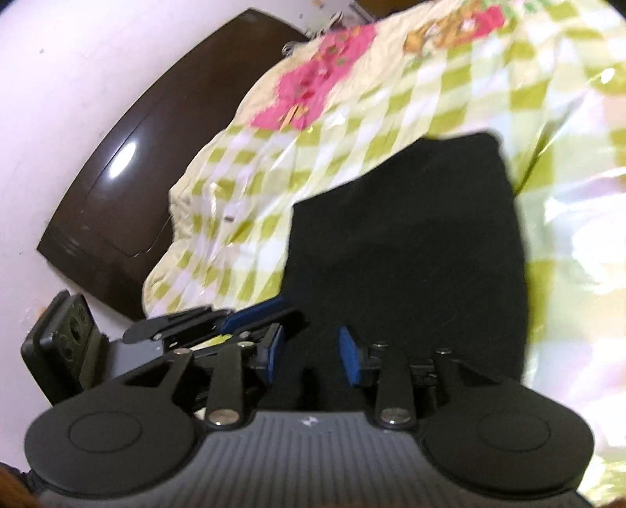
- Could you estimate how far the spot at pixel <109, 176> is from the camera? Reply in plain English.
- From the lens, the spot at pixel <109, 176> is about 89.9 cm away.
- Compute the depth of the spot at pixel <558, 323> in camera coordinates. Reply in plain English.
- The estimated depth of the spot at pixel <558, 323> from the camera is 11.7 cm.
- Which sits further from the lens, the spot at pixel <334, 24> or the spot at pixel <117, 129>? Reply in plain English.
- Between the spot at pixel <117, 129> and the spot at pixel <334, 24>, the more distant from the lens is the spot at pixel <334, 24>.
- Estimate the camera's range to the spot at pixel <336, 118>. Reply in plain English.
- The camera sees the spot at pixel <336, 118> at a depth of 57.4 cm.
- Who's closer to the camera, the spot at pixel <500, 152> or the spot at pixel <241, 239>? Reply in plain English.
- Between the spot at pixel <500, 152> and the spot at pixel <241, 239>, the one closer to the camera is the spot at pixel <500, 152>.
